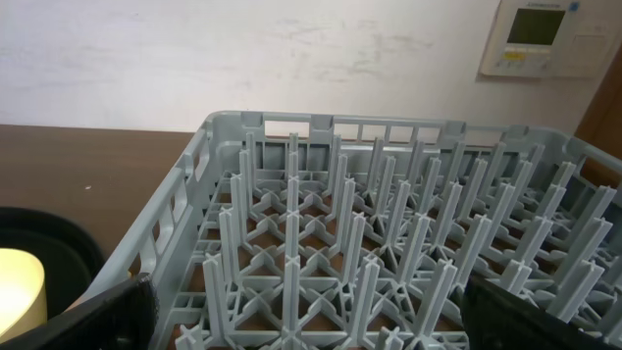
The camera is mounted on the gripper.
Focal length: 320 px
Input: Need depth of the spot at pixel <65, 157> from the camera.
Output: About 50.2 centimetres
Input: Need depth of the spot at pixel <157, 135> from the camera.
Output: About 59.1 centimetres
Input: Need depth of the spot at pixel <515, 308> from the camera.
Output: About 7.3 centimetres
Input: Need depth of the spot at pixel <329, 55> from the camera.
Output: About 55.3 centimetres
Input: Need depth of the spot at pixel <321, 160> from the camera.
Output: About 45.9 centimetres
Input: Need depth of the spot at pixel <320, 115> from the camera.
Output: About 44.1 centimetres
